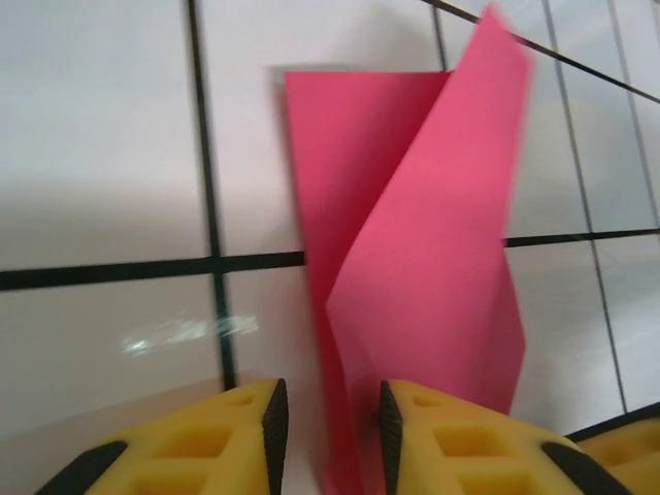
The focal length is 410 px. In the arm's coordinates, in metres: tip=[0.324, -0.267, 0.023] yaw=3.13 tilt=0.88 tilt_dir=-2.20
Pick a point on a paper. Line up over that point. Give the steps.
Paper: pixel (410, 236)
Where the gripper would land: (302, 391)
Error right in the image: about 0.025 m
Error up in the image: about 0.041 m
Image right, in the arm's axes = (cos(yaw), sin(yaw)) = (cos(3.13), sin(3.13)) = (-1.000, 0.012)
Image up, in the arm's axes = (-sin(yaw), cos(yaw)) = (-0.012, -1.000)
Move = error right * image right + error up * image up = 0.025 * (-1.000, 0.012) + 0.041 * (-0.012, -1.000) = (-0.025, -0.041) m
Goal = tip + move = (0.324, -0.267) + (-0.025, -0.041) = (0.299, -0.308) m
Distance to move = sqrt((-0.025)^2 + (-0.041)^2) = 0.048 m
Lined up before the move (within 0.02 m)? 0.048 >= 0.02, so no
